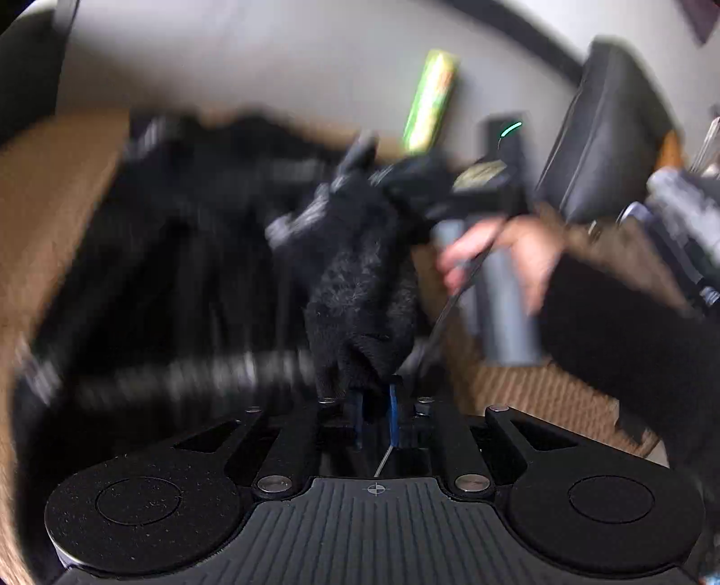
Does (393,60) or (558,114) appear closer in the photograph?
(393,60)

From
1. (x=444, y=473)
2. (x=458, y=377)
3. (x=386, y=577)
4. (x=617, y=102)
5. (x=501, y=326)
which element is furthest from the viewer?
(x=617, y=102)

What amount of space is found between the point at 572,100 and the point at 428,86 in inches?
17.61

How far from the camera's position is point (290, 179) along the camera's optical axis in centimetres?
35.8

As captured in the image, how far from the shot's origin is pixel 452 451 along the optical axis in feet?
0.230

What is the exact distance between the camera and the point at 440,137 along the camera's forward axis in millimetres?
681

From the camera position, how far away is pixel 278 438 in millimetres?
77

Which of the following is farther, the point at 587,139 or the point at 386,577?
the point at 587,139

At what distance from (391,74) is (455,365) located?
578mm

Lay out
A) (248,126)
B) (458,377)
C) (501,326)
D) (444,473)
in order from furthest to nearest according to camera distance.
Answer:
1. (248,126)
2. (458,377)
3. (501,326)
4. (444,473)

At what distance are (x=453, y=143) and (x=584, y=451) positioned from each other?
0.767 metres

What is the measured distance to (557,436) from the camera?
0.242ft

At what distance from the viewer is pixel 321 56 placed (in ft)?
1.628

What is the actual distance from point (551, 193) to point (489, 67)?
367 millimetres

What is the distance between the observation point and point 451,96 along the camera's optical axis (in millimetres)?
616

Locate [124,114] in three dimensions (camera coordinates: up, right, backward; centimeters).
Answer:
(34.7, -44.8, -41.8)

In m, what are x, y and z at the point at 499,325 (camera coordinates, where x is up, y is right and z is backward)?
(-0.014, 0.082, -0.196)

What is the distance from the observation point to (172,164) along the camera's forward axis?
29.5cm

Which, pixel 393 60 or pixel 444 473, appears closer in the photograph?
pixel 444 473

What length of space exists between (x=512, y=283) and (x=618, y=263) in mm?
436

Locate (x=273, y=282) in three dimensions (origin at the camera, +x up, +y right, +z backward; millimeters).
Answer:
(15, -71, -248)

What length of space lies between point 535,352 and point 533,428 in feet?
0.388

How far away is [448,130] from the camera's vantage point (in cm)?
67.2
